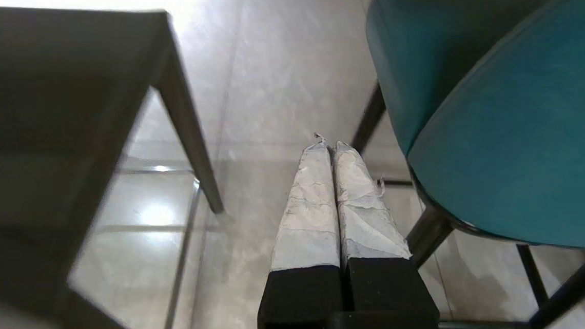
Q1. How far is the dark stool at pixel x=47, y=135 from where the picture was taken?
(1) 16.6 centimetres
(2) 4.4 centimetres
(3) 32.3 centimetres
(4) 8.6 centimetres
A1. 3

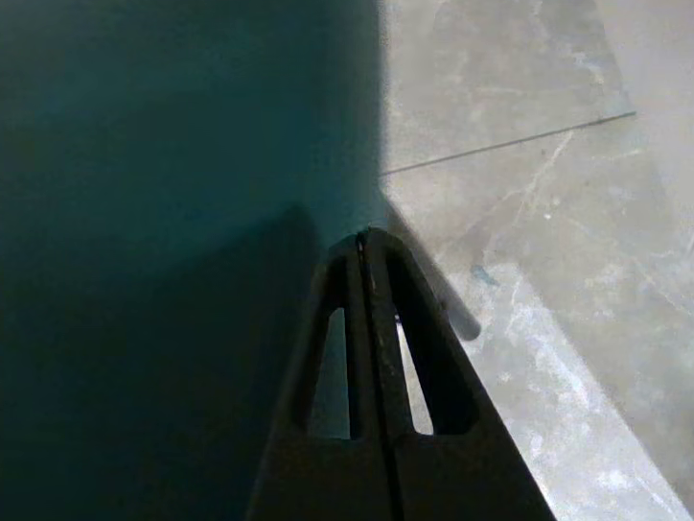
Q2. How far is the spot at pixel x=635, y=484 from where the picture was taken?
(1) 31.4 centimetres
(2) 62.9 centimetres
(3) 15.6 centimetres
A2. 2

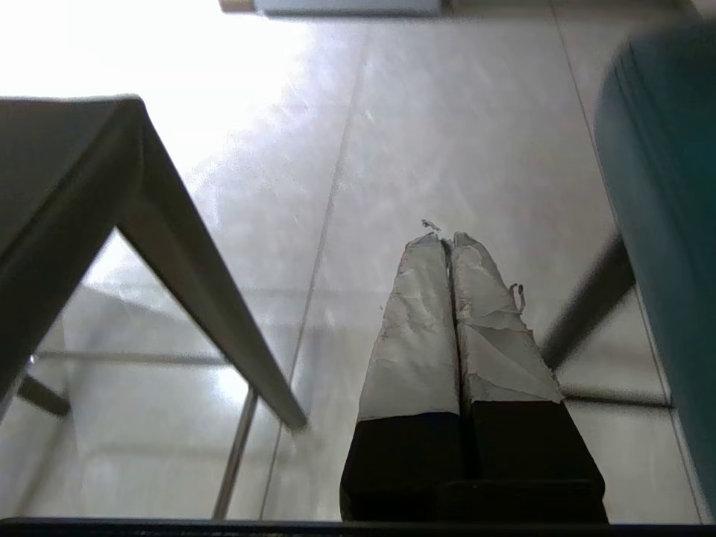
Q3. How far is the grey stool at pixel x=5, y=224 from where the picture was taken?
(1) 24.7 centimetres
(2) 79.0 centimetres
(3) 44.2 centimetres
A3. 1

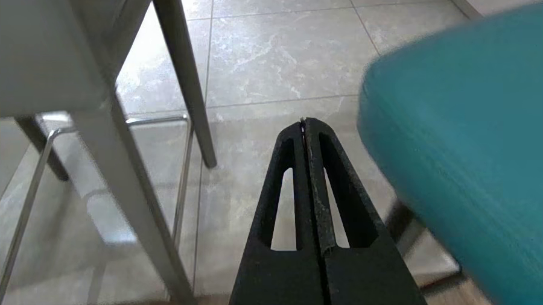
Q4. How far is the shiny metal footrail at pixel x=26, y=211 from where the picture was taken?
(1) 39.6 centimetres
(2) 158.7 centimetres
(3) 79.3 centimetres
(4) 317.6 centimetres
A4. 3

